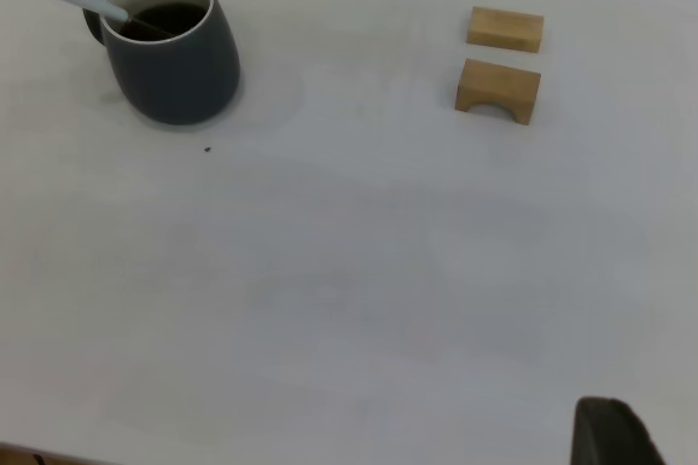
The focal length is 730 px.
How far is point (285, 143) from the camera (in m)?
0.568
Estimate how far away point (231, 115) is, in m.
0.580
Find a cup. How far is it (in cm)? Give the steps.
Position in the image: (170, 67)
Edges: (113, 71), (223, 16)
Span in pixels = √((223 − 113)² + (71 − 16)²) = 123 px
Physical span ≈ 8.8 cm
Distance = focal length × physical span / span in pixels = 730 × 8.8 / 123 = 52.2 cm
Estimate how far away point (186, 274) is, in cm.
51.2
